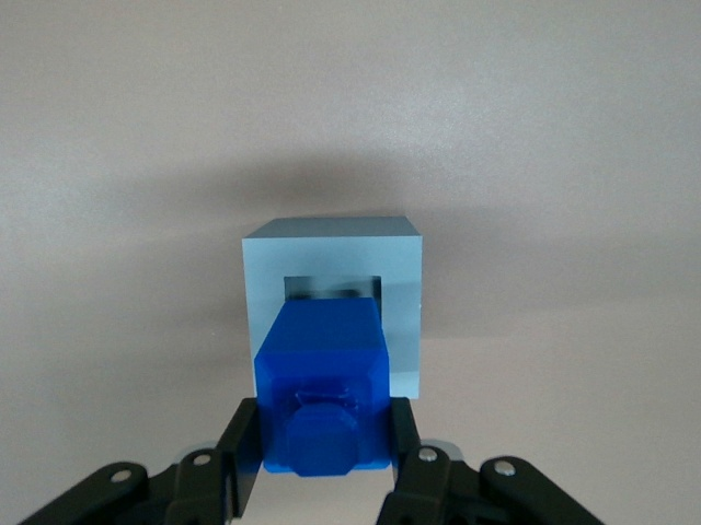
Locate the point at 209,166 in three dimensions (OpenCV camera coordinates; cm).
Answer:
(-9.7, -6.5, 28.1)

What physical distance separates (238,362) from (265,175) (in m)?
0.140

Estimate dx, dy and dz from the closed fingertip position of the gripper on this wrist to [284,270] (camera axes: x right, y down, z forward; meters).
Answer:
(-0.027, -0.049, 0.064)

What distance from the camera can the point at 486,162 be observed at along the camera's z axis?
27.8 centimetres

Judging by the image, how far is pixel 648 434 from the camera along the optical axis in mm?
324

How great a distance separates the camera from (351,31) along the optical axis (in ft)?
0.856

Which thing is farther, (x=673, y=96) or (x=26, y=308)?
(x=26, y=308)

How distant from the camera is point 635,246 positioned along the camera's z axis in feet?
0.951

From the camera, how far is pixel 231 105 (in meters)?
0.272

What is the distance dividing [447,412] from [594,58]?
263 millimetres

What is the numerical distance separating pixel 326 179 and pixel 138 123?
0.129 m

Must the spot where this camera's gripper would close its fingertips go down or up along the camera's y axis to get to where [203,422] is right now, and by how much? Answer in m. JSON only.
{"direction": "down", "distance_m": 0.071}

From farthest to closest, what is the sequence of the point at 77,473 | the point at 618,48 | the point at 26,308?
the point at 77,473 → the point at 26,308 → the point at 618,48

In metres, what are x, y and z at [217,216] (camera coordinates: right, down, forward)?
(-0.095, -0.032, 0.289)

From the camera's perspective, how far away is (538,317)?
30.3 centimetres

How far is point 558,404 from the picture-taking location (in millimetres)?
319

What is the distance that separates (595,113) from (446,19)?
113 millimetres

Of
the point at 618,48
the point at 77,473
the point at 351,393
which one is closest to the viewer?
the point at 351,393

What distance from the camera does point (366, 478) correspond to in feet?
1.103

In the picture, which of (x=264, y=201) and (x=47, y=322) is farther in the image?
(x=47, y=322)

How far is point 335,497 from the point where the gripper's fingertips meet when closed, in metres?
0.230

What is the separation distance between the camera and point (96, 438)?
33.2 centimetres

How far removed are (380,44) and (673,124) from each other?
196 mm

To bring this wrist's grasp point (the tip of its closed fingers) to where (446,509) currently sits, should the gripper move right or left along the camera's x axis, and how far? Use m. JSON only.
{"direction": "right", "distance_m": 0.029}

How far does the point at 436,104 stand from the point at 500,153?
53 millimetres

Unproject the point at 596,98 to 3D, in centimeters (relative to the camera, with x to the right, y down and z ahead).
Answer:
(15.4, -10.5, 26.8)

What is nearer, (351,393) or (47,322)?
(351,393)
